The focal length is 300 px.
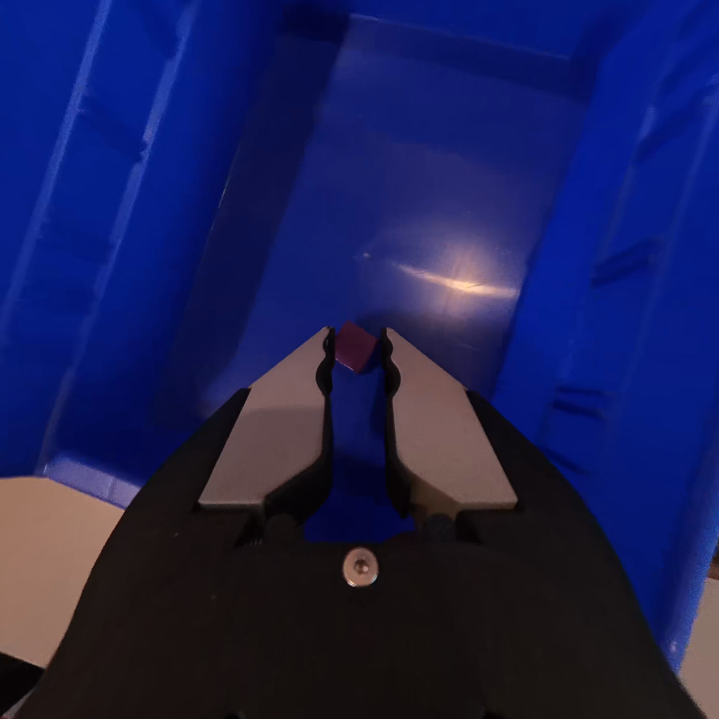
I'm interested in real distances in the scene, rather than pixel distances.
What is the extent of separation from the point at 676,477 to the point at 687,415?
0.014 m

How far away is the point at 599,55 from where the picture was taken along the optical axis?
0.155 metres

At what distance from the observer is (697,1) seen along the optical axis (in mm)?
101

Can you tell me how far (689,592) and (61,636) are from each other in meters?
0.307

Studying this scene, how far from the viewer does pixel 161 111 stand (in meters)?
0.129

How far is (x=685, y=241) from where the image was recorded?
83 mm

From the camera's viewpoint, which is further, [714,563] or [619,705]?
[714,563]

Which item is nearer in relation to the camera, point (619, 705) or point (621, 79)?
point (619, 705)

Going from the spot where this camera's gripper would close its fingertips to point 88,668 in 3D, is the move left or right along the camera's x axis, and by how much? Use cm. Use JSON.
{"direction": "left", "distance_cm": 3.8}

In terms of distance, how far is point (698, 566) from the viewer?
0.062 m

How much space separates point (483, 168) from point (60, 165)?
0.185m

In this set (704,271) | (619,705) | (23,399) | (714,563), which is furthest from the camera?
(714,563)

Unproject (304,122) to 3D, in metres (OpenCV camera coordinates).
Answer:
(-0.032, -0.139, 0.176)

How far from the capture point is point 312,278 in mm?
173

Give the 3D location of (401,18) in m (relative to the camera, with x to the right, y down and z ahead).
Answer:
(0.023, -0.191, 0.169)

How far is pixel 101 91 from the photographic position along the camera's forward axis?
0.107 m

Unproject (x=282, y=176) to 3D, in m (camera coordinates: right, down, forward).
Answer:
(-0.045, -0.107, 0.177)

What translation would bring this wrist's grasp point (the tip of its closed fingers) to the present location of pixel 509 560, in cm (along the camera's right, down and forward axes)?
(2.6, 4.8, -10.2)

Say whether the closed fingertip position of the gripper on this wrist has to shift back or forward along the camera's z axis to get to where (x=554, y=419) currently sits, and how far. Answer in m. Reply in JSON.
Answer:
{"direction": "back", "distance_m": 0.040}

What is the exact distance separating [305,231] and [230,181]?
5.6 centimetres

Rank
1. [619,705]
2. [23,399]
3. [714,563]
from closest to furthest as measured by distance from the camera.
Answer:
[619,705] → [23,399] → [714,563]

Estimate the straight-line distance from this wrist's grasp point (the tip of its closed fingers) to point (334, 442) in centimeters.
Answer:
6.4

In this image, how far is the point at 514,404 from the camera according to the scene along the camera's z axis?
141 millimetres

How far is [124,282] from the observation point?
5.38 inches

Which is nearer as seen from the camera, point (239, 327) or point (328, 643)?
point (328, 643)

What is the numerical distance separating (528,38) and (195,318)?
0.773ft

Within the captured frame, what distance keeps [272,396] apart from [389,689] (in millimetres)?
69
